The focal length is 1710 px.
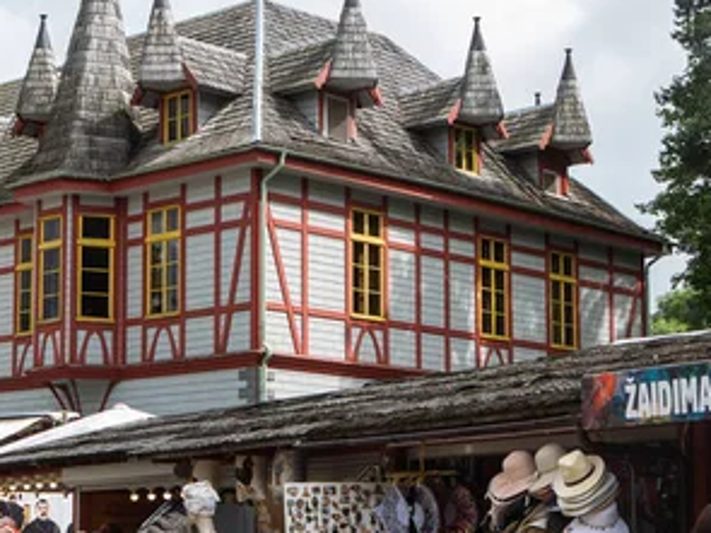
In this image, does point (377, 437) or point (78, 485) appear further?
point (78, 485)

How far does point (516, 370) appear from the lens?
14001 mm

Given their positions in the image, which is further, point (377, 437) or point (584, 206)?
point (584, 206)

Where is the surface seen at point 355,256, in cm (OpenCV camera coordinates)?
(0, -17, 2951)

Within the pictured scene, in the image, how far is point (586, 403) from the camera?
953cm

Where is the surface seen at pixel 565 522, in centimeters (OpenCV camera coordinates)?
(126, 153, 1026)

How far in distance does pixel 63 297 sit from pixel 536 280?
930 centimetres

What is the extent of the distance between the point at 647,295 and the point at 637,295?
1.35 feet

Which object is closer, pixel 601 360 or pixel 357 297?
pixel 601 360

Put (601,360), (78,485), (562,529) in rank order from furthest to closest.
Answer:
(78,485)
(601,360)
(562,529)

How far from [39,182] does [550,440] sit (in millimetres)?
19640

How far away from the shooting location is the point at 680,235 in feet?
106

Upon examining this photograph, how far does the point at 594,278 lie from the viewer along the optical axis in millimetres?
34593

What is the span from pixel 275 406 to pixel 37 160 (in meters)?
15.2

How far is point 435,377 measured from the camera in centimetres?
1545

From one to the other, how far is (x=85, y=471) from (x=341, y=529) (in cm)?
642

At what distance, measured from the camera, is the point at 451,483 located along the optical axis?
1239 cm

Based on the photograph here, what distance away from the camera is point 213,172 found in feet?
93.2

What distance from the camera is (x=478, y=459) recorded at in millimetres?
12411

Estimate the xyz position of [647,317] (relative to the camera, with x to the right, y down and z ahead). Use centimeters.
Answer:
(603, 105, 3562)

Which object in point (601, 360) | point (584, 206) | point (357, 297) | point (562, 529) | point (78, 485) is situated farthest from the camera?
point (584, 206)

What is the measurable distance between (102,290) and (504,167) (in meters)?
8.85

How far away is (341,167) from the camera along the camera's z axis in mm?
28932
